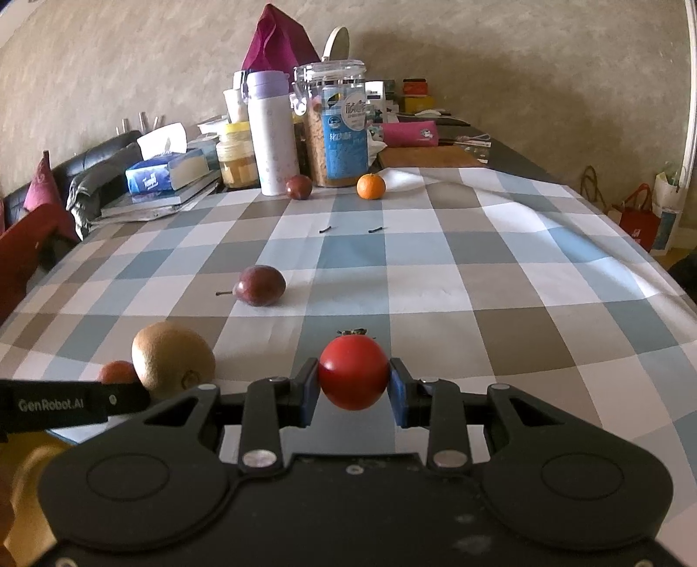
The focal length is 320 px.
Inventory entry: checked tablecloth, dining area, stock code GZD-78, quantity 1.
- Of the two, the spot at (353, 371) and the spot at pixel (553, 343), which one is farther back?
- The spot at pixel (553, 343).
- Which of the spot at (428, 156) and the stemmed plum at (260, 285) is the camera farther from?
- The spot at (428, 156).
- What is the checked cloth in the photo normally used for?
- It is normally used to cover and protect a table.
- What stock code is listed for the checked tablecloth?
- The stock code listed for the checked tablecloth is GZD-78.
- From the spot at (353, 371), how far is the stemmed plum at (260, 285)? In cm, please.
- Approximately 14.4 cm.
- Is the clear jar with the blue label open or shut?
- Shut
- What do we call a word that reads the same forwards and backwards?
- A word that reads the same in both directions is called a palindrome.
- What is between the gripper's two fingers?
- A round red fruit
